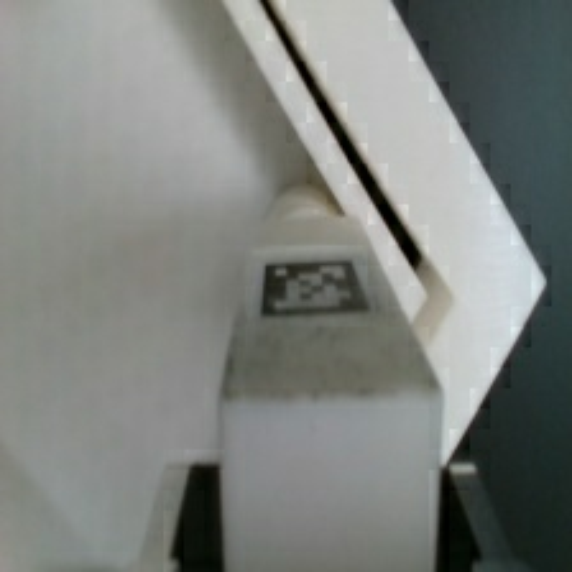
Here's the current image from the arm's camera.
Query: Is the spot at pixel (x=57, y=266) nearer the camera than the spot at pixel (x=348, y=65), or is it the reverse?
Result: spot at pixel (x=348, y=65)
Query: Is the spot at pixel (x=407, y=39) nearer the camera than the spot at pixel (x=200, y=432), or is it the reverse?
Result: spot at pixel (x=407, y=39)
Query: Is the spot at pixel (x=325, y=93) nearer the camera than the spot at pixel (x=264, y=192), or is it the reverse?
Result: spot at pixel (x=325, y=93)
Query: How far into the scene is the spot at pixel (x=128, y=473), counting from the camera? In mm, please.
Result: 151
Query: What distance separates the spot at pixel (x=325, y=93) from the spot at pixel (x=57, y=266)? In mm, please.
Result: 99
